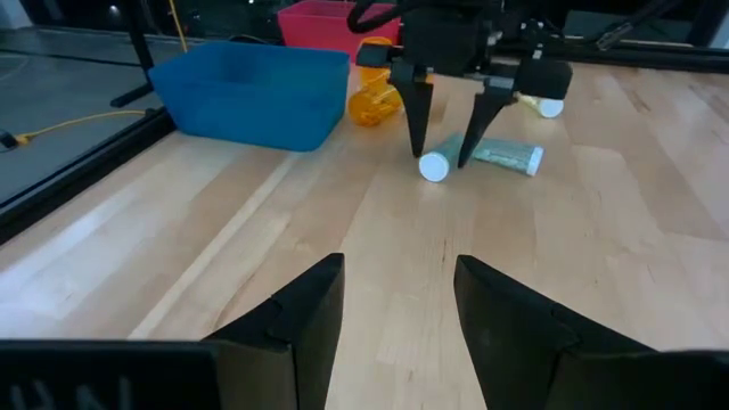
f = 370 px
### You're trying to reach the blue bin at <256, 95>. Move left or right?
Left

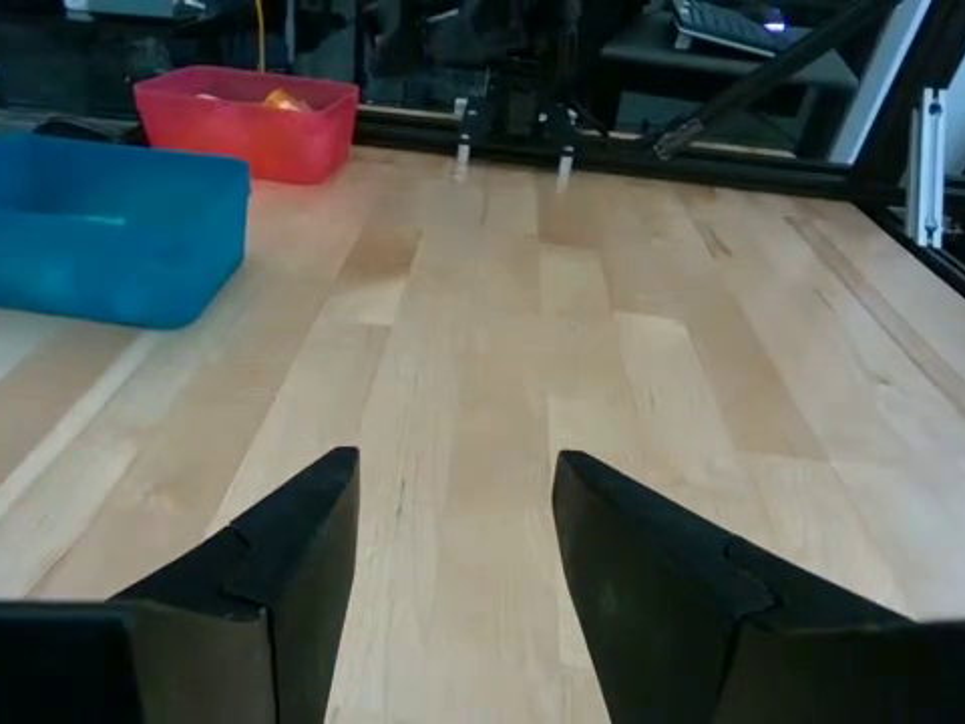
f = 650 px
### You're trying to reach the blue bin at <47, 224>. Move left or right?
Left

